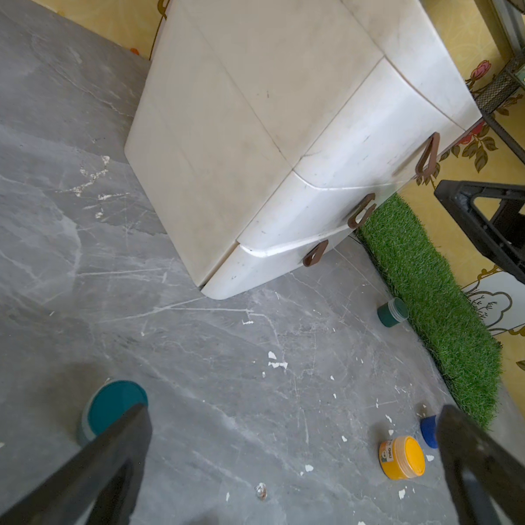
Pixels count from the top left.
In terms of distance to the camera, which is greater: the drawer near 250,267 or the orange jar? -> orange jar
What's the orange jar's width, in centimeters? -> 4.4
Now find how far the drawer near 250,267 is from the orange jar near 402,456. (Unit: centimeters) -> 23.4
